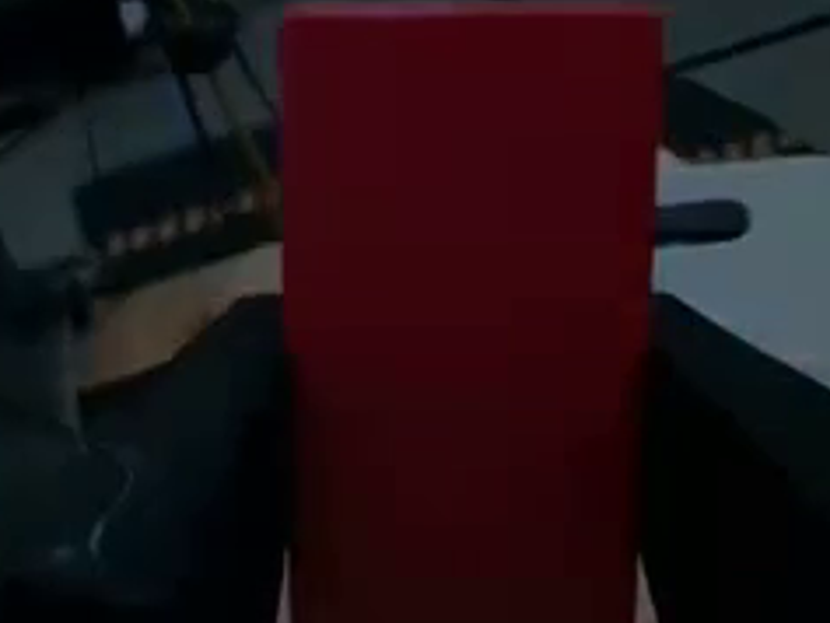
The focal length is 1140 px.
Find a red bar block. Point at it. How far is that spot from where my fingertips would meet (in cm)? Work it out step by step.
Where the fingertips would meet: at (461, 342), depth ≈ 10.9 cm
Red bar block: at (471, 337), depth ≈ 9.1 cm
Forward = object depth - fingertip depth = 9.1 - 10.9 = -1.8 cm
Right of the fingertips ≈ -0.1 cm
Down from the fingertips ≈ -0.3 cm
Total distance = √(forward² + right² + down²) = √((-1.8)² + (-0.1)² + (-0.3)²) = 1.8 cm
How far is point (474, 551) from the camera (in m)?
0.093
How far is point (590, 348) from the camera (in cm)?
9.1
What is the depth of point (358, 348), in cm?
9.1
